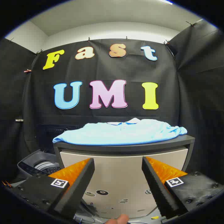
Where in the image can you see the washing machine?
(39, 166)

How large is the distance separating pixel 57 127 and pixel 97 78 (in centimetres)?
66.3

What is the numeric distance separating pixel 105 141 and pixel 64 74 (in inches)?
41.35

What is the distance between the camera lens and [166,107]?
925mm

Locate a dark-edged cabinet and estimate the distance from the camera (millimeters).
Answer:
(125, 148), 227 millimeters

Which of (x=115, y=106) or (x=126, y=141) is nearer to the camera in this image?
(x=126, y=141)

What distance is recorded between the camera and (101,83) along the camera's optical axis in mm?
965

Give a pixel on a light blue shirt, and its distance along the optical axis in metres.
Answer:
(121, 132), 0.315 metres

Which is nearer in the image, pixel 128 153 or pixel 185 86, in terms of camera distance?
pixel 128 153

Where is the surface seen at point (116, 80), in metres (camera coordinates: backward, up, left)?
(-0.963, 0.350, -0.044)

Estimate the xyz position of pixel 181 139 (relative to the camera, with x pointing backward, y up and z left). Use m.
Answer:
(-0.220, -0.084, -0.185)

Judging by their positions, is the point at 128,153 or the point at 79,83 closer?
the point at 128,153

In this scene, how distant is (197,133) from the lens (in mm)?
682

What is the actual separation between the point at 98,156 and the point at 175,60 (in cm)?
130.5

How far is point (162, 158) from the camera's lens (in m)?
0.218

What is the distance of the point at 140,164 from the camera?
0.226 metres

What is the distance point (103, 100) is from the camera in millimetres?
961

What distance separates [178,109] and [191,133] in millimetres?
331

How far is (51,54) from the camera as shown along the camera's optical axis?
0.984 metres

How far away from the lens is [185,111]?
32.58 inches
